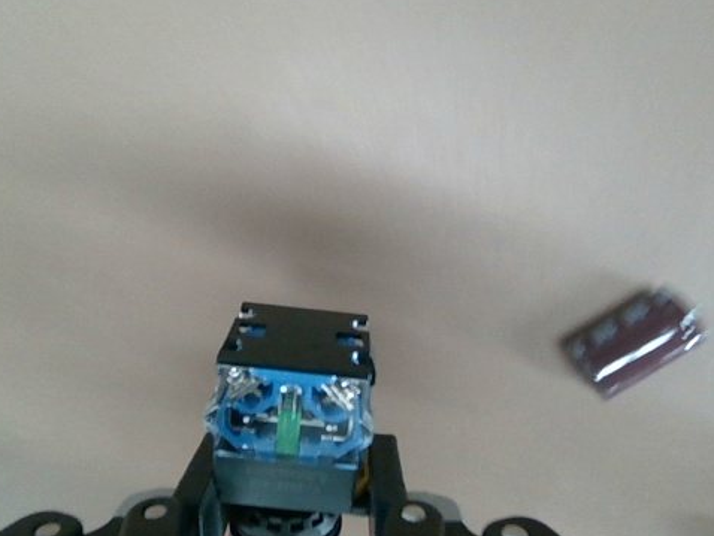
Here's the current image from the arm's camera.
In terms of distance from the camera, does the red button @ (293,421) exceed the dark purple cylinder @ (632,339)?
No
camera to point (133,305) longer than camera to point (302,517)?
Yes
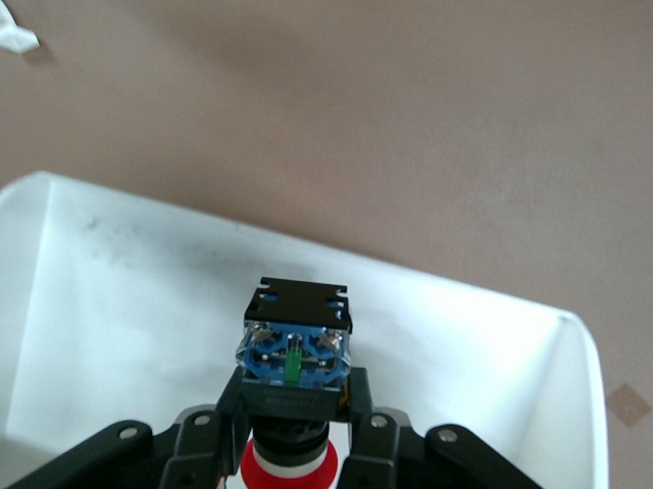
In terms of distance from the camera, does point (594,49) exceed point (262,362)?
Yes
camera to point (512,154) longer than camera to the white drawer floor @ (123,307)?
Yes
